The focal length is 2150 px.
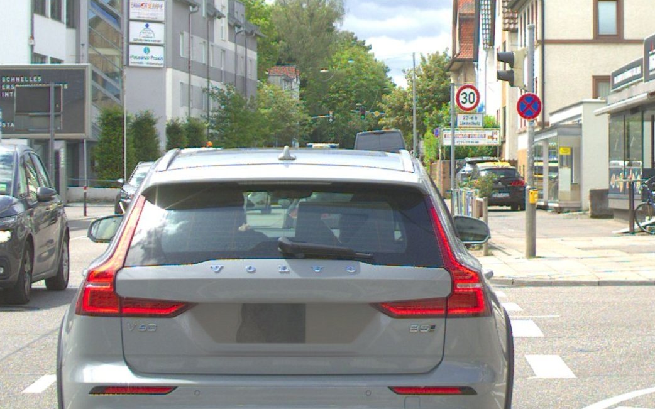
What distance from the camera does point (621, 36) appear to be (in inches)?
2972

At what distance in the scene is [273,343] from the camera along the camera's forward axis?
789 cm

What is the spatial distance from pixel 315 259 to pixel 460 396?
6.52ft

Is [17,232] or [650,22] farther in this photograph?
[650,22]

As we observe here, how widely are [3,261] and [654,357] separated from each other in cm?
765

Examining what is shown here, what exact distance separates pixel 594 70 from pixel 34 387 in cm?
6318

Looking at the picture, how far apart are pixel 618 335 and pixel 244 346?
31.3 ft

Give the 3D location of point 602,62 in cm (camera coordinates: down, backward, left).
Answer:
(-494, -7536, -964)

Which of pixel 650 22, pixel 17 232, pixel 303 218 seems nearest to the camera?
pixel 303 218

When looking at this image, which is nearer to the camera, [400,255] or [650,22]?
[400,255]

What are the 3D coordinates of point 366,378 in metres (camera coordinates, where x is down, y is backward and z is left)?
(0.63, -7.86, -0.14)

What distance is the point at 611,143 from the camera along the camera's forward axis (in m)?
60.1

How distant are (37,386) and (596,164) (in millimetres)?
51231

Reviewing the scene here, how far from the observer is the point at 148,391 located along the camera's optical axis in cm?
792

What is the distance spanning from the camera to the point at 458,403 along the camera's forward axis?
787cm

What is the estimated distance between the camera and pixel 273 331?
795cm

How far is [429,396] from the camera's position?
792 centimetres

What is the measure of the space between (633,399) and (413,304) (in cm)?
526

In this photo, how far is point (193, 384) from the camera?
789 cm

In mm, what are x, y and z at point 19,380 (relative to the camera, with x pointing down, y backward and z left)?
(1125, -13915, 1984)

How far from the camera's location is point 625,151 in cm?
6010

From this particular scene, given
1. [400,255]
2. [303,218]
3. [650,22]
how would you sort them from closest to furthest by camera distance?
[303,218] → [400,255] → [650,22]
